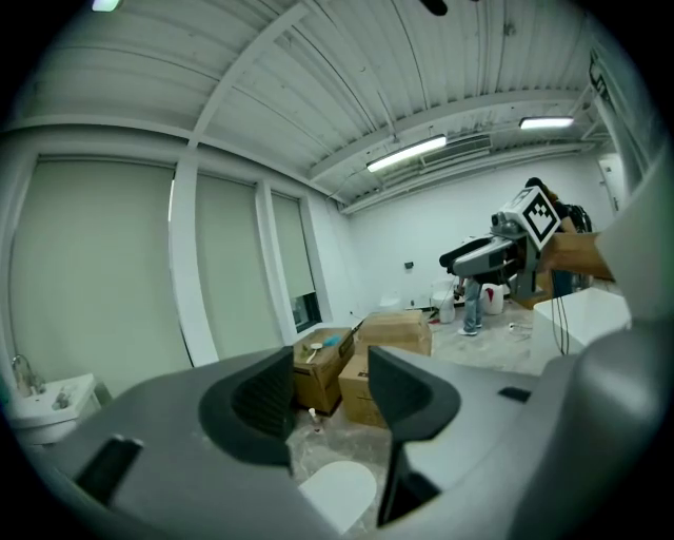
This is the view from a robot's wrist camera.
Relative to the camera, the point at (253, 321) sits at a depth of 5.0 ft.
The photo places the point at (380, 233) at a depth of 10.6 ft.
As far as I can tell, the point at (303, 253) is 7.9 ft from the camera.
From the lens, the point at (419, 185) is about 8.5 ft away.
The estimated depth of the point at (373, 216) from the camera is 10.7 ft.
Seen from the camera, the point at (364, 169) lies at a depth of 8.0 ft.
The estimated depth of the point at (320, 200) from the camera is 9.0 ft.
